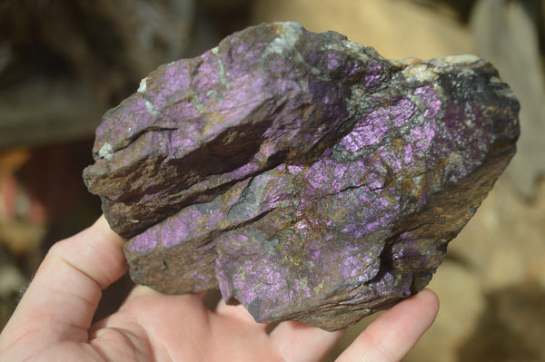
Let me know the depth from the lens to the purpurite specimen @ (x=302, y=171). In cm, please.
21 cm
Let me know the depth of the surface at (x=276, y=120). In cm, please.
20 cm
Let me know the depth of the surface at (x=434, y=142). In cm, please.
20 cm
